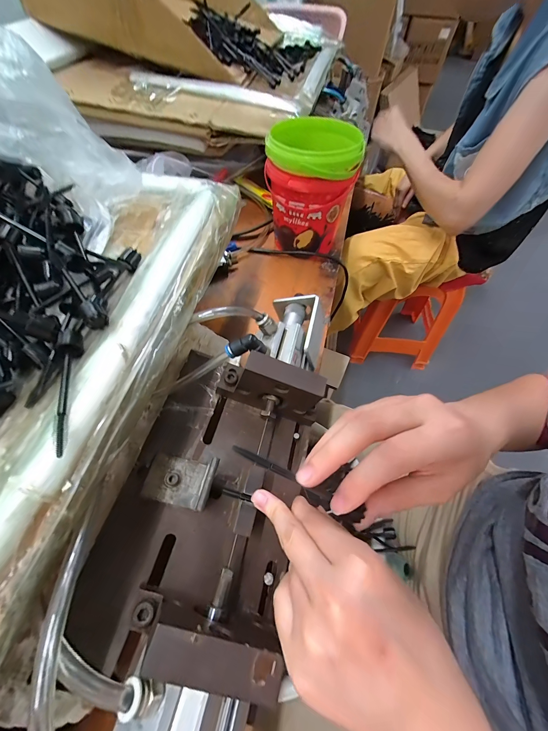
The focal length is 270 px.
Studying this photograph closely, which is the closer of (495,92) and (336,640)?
(336,640)

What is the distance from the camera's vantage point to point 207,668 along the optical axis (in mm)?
135

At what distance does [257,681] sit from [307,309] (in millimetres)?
294

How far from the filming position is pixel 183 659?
0.134 metres

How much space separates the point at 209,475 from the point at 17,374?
149 millimetres

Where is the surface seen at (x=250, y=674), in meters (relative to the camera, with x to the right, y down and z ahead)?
(-0.012, 0.158, 0.138)

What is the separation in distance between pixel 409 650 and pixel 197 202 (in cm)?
36.6

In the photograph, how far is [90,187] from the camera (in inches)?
10.28

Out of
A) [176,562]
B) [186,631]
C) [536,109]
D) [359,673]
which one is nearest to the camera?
[359,673]

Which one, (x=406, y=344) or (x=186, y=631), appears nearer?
(x=186, y=631)

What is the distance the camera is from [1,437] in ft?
0.532

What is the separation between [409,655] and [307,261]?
46.6cm

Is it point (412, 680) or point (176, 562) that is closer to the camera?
point (412, 680)

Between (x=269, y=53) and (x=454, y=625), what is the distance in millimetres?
1021

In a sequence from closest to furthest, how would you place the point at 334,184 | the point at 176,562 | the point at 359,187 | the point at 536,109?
the point at 176,562, the point at 334,184, the point at 536,109, the point at 359,187

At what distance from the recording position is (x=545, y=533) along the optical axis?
20.7cm

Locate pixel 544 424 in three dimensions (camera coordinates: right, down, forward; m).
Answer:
(0.251, 0.055, 0.251)

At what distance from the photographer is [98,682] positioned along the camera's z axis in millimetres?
125

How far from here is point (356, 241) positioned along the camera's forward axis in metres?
0.626

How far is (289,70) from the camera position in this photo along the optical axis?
59.6 centimetres

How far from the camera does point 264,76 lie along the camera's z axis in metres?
0.565

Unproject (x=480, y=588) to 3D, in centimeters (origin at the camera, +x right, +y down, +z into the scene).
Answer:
(20.5, 22.2, 26.9)

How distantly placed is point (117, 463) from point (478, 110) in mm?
944
